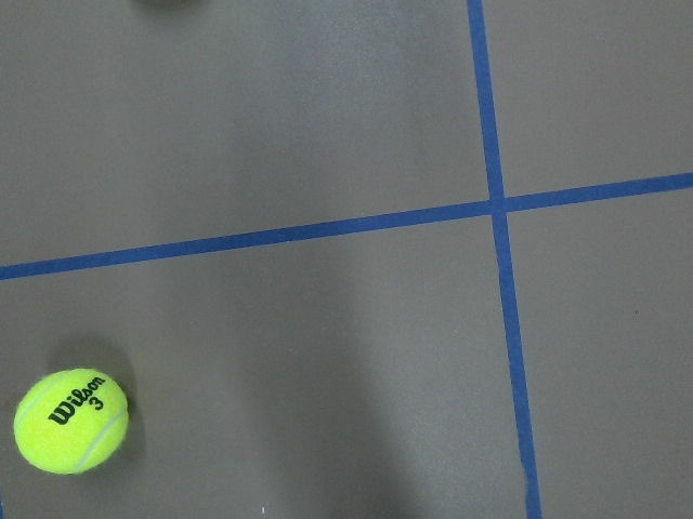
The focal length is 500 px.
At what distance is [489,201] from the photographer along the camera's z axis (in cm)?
34.6

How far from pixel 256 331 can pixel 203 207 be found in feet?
0.322

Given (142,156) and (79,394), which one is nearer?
(79,394)

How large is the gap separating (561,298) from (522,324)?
32 mm

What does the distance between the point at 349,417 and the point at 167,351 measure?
0.467 feet

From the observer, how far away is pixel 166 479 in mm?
374

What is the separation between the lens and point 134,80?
36.2 centimetres

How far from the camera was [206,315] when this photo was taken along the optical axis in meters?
0.366

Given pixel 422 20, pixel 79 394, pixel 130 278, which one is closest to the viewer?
pixel 79 394

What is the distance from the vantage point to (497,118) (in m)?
0.343

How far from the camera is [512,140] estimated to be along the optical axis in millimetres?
343

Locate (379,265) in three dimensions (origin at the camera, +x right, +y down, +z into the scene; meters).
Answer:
(0.023, 0.005, 0.354)

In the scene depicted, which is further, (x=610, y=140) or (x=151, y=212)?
(x=151, y=212)

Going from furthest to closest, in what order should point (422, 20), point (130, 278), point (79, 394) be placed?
point (130, 278) > point (422, 20) > point (79, 394)

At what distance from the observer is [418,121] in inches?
13.68

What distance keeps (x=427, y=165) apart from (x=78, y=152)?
0.255 meters

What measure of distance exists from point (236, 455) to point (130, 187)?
0.213 meters

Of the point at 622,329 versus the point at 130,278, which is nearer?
the point at 622,329

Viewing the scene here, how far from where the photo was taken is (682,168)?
1.097ft

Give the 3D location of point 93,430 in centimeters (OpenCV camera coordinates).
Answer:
(-16.2, 11.1, 31.9)

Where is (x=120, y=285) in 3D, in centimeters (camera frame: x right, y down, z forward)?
(-16.7, 2.1, 37.0)

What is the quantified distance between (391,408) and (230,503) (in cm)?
14.1

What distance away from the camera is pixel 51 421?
31.1 cm
